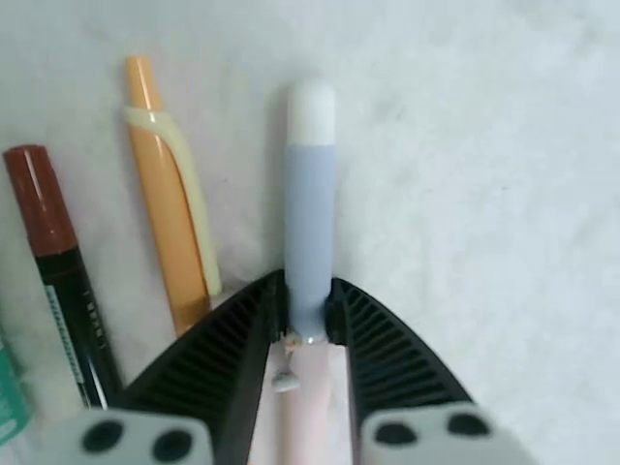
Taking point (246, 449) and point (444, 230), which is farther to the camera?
point (444, 230)

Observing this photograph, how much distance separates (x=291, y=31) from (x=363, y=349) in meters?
0.084

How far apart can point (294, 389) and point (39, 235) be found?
8.6 cm

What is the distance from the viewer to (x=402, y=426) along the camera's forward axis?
7.7 cm

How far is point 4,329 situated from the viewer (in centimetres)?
13.8

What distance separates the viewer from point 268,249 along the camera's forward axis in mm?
134

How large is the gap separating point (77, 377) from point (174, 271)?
4.7 centimetres

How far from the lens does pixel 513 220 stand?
13.5cm

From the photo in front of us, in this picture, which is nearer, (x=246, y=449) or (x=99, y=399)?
(x=246, y=449)

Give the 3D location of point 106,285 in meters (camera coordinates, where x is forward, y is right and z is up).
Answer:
(0.135, -0.066, -0.016)

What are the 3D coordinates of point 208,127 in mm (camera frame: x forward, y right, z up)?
(122, -31, 29)

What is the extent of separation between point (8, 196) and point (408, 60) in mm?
120

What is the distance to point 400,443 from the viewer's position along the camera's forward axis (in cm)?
7.4

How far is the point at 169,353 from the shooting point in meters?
0.098

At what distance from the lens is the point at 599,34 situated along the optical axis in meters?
0.121

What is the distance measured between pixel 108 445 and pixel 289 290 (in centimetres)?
6.1

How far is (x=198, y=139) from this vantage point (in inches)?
4.84

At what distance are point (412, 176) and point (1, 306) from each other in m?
0.132

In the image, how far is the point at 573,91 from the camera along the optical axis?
12.5 centimetres

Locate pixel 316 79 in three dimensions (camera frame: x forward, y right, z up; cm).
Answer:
(11.9, -0.1, 4.1)
